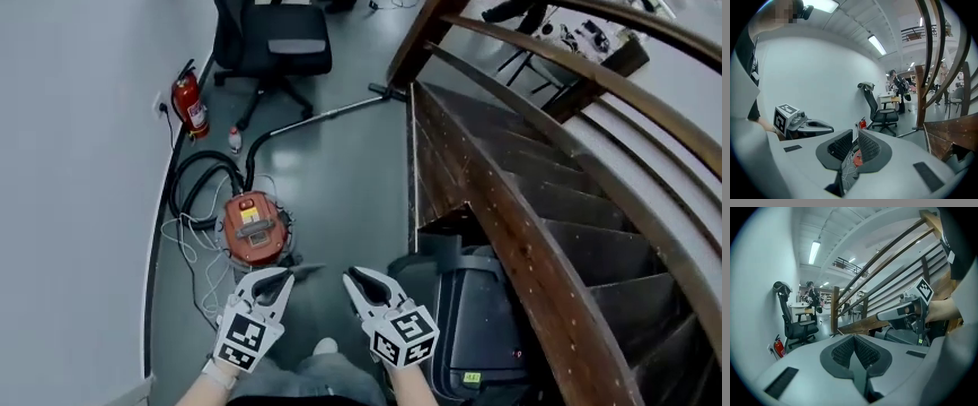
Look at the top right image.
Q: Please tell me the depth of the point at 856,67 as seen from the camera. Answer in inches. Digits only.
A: 56.0
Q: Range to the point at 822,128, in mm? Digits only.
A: 146
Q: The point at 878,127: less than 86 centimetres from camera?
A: Nope
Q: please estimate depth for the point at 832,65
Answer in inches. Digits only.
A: 37.9
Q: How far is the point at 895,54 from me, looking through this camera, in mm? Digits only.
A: 2223
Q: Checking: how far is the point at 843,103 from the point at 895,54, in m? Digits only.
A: 3.552
